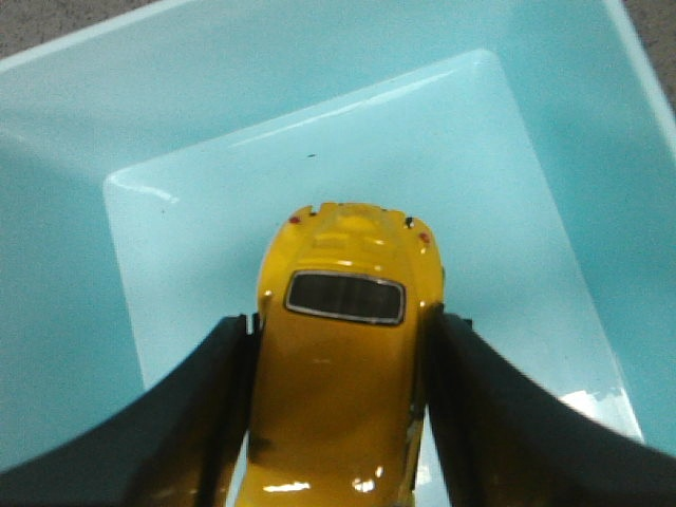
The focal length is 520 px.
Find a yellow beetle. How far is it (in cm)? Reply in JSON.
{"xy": [351, 282], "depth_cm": 11.2}
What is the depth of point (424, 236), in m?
0.130
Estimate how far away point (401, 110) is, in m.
0.265
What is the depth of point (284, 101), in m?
0.260
